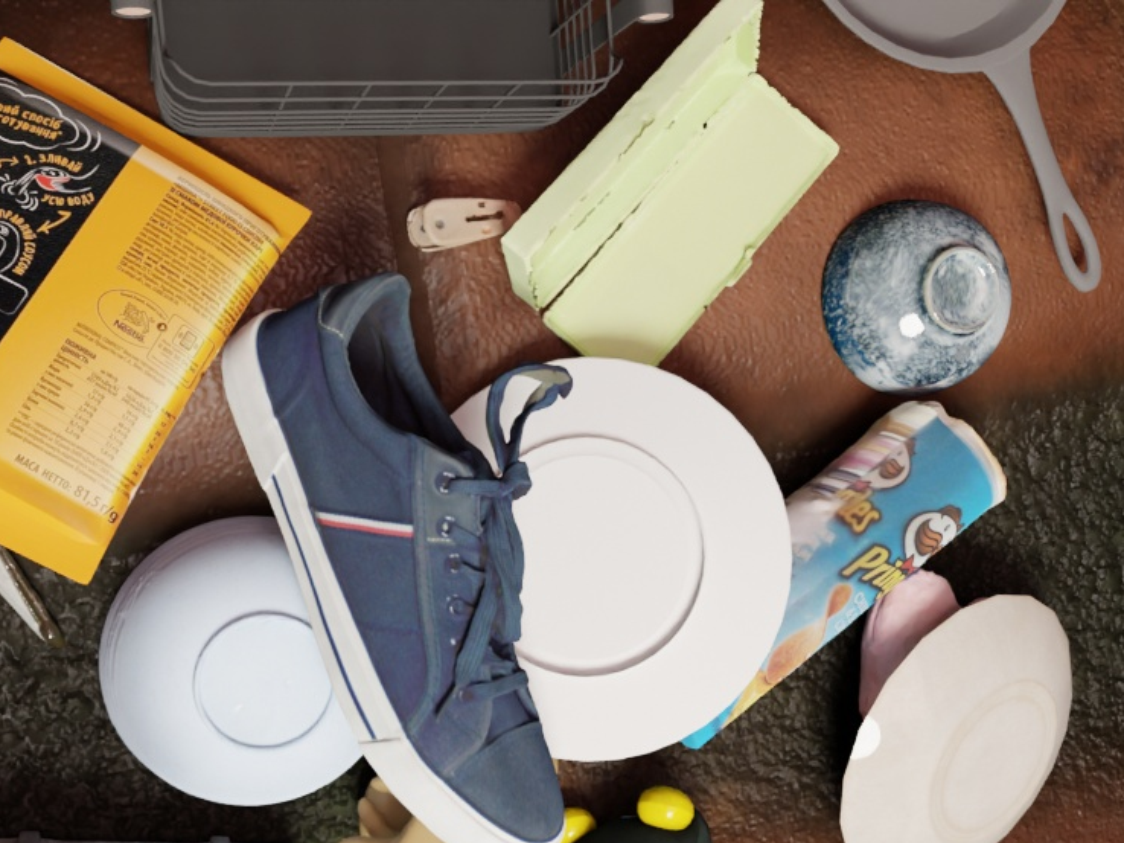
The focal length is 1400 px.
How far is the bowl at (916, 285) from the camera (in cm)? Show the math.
Opposite edges: (916, 200), (916, 394)
Physical span: about 11.0 cm
Span in pixels = 394 - 200 = 194 px
Depth = focal length * physical span / span in pixels = 1400 * 11.0 / 194 = 79.4 cm
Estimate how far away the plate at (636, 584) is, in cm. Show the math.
Opposite edges: (621, 358), (621, 760)
Physical span: about 20.6 cm
Span in pixels = 760 - 358 = 402 px
Depth = focal length * physical span / span in pixels = 1400 * 20.6 / 402 = 71.7 cm
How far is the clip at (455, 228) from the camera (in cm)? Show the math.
Opposite edges: (406, 229), (520, 213)
Physical span: about 5.9 cm
Span in pixels = sqrt((520 - 406)^2 + (229 - 213)^2) = 115 px
Depth = focal length * physical span / span in pixels = 1400 * 5.9 / 115 = 71.8 cm
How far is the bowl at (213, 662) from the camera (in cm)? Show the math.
Opposite edges: (180, 533), (279, 804)
Physical span: about 14.1 cm
Span in pixels = sqrt((279 - 180)^2 + (804 - 533)^2) = 289 px
Depth = focal length * physical span / span in pixels = 1400 * 14.1 / 289 = 68.3 cm
